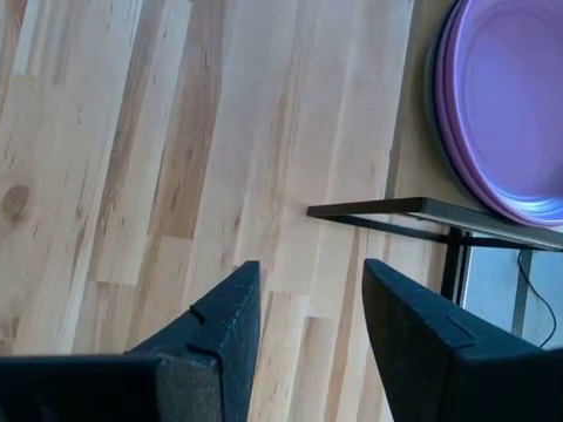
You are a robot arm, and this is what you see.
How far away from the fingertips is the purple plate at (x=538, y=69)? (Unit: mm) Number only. 306
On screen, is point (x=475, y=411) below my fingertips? yes
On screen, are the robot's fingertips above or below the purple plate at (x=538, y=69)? below
